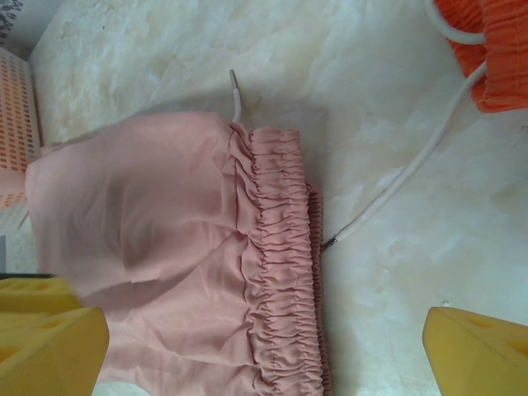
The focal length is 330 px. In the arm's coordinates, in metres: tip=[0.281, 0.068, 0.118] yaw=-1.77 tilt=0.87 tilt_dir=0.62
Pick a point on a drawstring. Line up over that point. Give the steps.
Drawstring: pixel (455, 35)
Spot straight below the gripper: (394, 281)
Offset right in the image ≈ 0.039 m
Offset up in the image ≈ 0.117 m
Image right, in the arm's axes = (cos(yaw), sin(yaw)) = (cos(-1.77), sin(-1.77)) = (-0.198, -0.980)
Image up, in the arm's axes = (-sin(yaw), cos(yaw)) = (0.980, -0.198)
Move = offset right × image right + offset up × image up = 0.039 × (-0.198, -0.980) + 0.117 × (0.980, -0.198) = (0.107, -0.061) m
Target = tip + move = (0.281, 0.068) + (0.107, -0.061) = (0.388, 0.007) m
Distance to move = √(0.107² + (-0.061)²) = 0.123 m
Lined up to begin with (within 0.02 m)? 0.123 ≥ 0.02, so no
